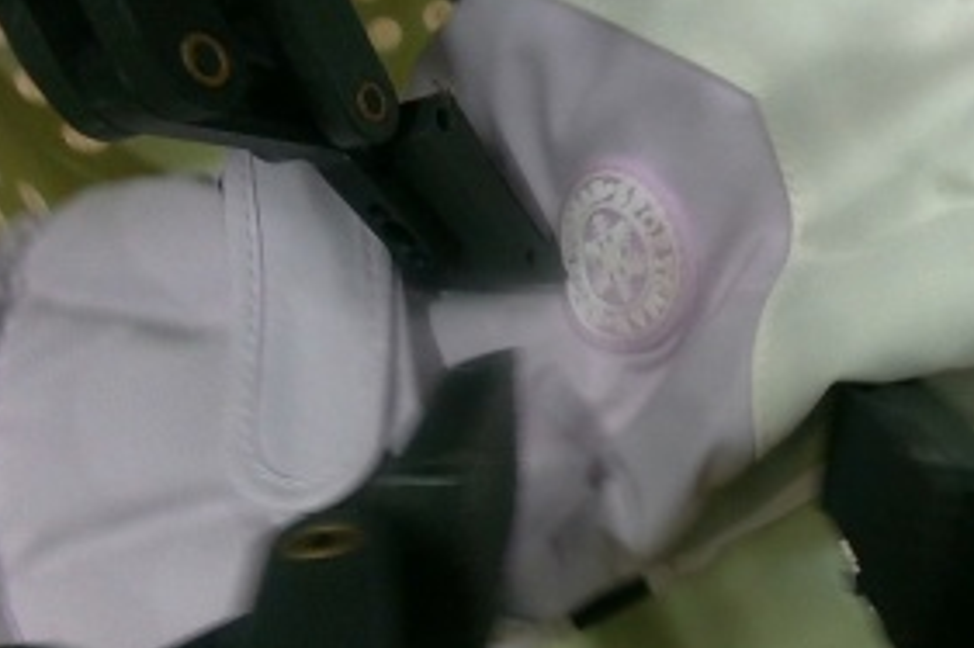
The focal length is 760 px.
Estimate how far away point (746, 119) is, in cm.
8.9
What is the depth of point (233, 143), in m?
0.090
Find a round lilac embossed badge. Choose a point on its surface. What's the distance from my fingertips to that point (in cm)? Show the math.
Where the fingertips would meet: pixel (658, 424), depth ~ 11.2 cm
Round lilac embossed badge: pixel (629, 265), depth ~ 10.2 cm
Forward = object depth - fingertip depth = 10.2 - 11.2 = -1.0 cm
Right of the fingertips ~ -0.5 cm
Down from the fingertips ~ -2.2 cm
Distance = sqrt(forward**2 + right**2 + down**2) = sqrt((-1.0)**2 + (-0.5)**2 + (-2.2)**2) = 2.5 cm
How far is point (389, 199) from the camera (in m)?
0.091
